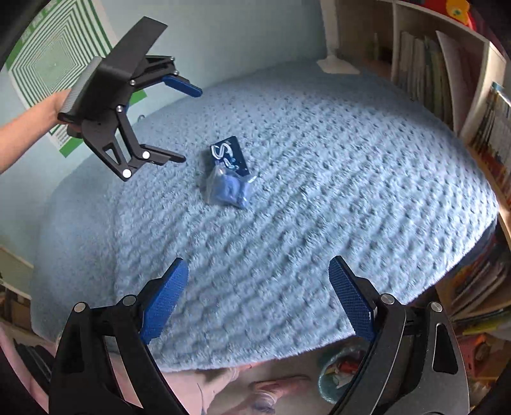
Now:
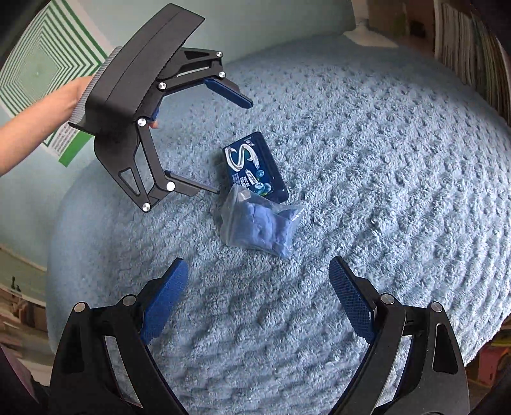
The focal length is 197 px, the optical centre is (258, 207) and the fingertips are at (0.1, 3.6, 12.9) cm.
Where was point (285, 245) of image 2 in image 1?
[244, 199]
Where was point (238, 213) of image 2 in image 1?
[217, 182]
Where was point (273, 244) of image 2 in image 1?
[237, 198]
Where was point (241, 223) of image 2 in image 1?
[218, 187]
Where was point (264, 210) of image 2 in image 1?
[233, 178]
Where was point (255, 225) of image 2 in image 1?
[226, 186]
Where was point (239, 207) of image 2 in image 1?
[217, 179]
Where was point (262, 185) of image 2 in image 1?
[233, 166]
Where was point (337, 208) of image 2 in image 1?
[279, 181]
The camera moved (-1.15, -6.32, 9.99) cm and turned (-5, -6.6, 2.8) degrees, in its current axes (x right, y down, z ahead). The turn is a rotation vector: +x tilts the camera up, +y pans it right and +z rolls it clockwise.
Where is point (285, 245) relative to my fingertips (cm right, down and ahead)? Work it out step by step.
Same point in image 1: (244, 199)
Lens distortion: small
Corrected for the turn = (244, 199) rotated by (5, 6.6, -2.8) degrees = (266, 182)
Shift in y = 182 - 245 = -63 px
Pixels from centre = 182 - 207 = -25 px
Depth = (focal length * move down - pixels from centre * move ahead) / shift = (197 * (-6.32) - (-25) * 9.99) / (-63) = (-1245.04 - (-249.75)) / (-63) = -995.29 / (-63) = 15.8 cm
Right of the camera = (x - centre x) * depth / focal length = (285 - 258) * 15.8 / 197 = 2.2 cm
Down from the camera = (y - centre y) * depth / focal length = (245 - 207) * 15.8 / 197 = 3.0 cm
From the fingertips = (right, down, depth) - fingertips = (2.2, 3.0, 15.8) - (0.1, 3.6, 12.9) = (2.1, -0.6, 2.9) cm
Between the fingers? no
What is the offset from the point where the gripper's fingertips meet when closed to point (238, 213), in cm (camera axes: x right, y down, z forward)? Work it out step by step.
Same point in image 1: (217, 182)
Lens distortion: small
Corrected for the turn = (217, 182) rotated by (5, 6.6, -2.8) degrees = (238, 166)
Shift in y = 166 - 213 = -47 px
Pixels from centre = 166 - 207 = -41 px
Depth = (focal length * move down - pixels from centre * move ahead) / shift = (197 * (-6.32) - (-41) * 9.99) / (-47) = (-1245.04 - (-409.59)) / (-47) = -835.45 / (-47) = 17.8 cm
Right of the camera = (x - centre x) * depth / focal length = (238 - 258) * 17.8 / 197 = -1.8 cm
Down from the camera = (y - centre y) * depth / focal length = (213 - 207) * 17.8 / 197 = 0.5 cm
From the fingertips = (right, down, depth) - fingertips = (-1.8, 0.5, 17.8) - (0.1, 3.6, 12.9) = (-1.9, -3.1, 4.9) cm
Between the fingers? no
